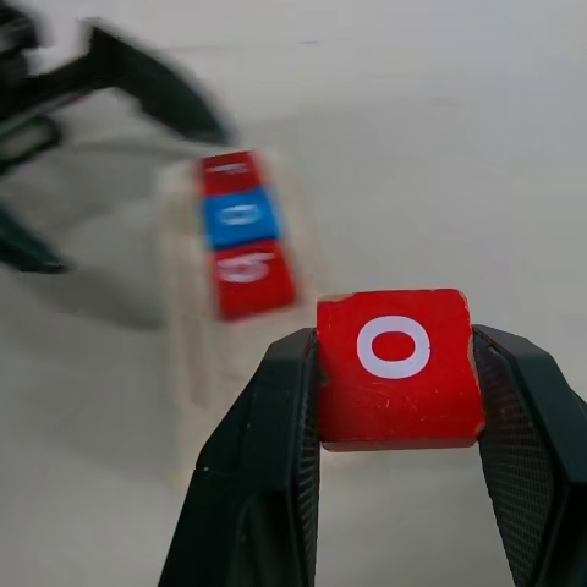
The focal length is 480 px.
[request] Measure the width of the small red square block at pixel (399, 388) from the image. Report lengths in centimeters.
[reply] My estimate is 2.8 cm.
